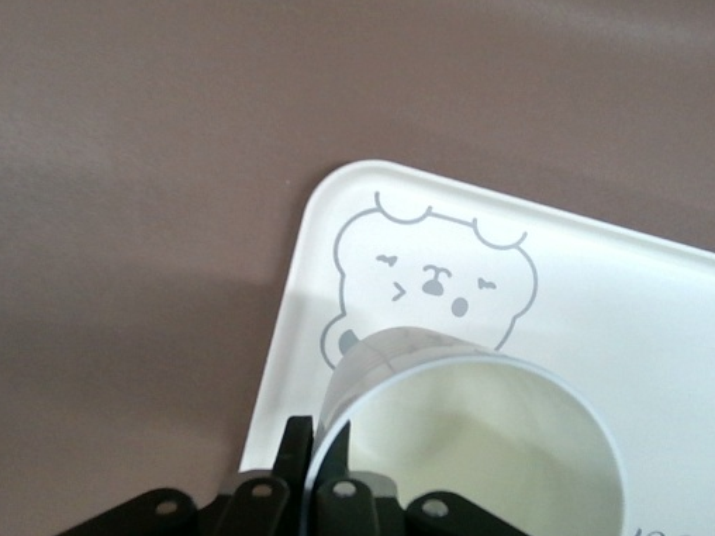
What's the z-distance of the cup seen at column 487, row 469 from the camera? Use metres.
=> 0.189
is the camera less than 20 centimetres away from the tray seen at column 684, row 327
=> No.
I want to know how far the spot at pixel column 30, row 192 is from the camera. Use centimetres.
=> 24.7
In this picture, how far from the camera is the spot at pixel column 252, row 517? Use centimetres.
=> 10.8
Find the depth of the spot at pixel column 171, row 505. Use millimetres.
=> 111
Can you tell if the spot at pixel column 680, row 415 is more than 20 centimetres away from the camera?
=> Yes.
